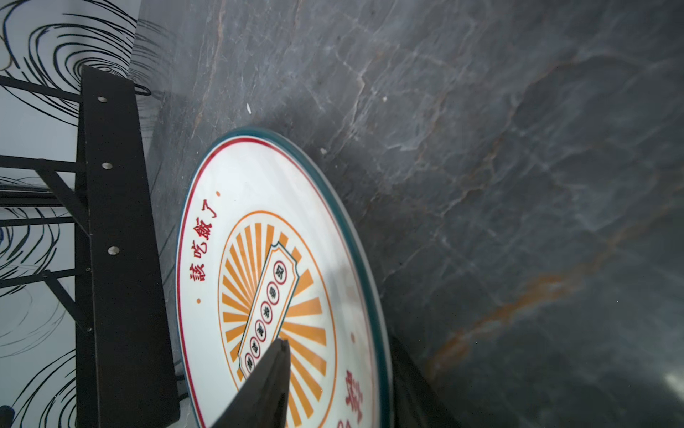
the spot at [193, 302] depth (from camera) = 189 millimetres
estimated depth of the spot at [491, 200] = 74 millimetres
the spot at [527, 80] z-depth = 67 millimetres
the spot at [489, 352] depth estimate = 74 millimetres
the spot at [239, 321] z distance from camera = 163 millimetres
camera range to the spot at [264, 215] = 137 millimetres
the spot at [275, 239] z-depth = 133 millimetres
